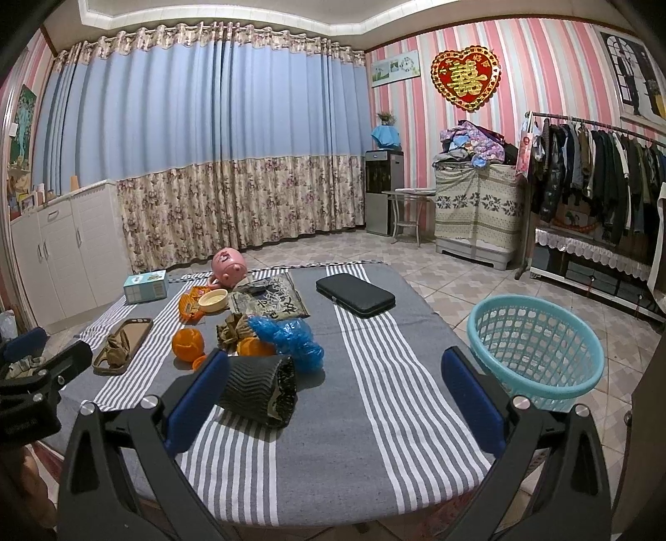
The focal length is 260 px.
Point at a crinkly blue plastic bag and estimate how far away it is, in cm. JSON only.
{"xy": [291, 333], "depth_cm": 27.4}
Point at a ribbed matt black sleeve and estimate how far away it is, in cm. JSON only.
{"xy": [258, 387], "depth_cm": 20.0}
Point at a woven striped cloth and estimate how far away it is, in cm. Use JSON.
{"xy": [374, 416], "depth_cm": 22.4}
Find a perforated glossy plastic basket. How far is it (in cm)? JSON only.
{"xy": [537, 345], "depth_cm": 36.3}
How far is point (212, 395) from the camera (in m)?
0.084
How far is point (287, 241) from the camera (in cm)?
289.6
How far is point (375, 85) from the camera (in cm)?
272.2
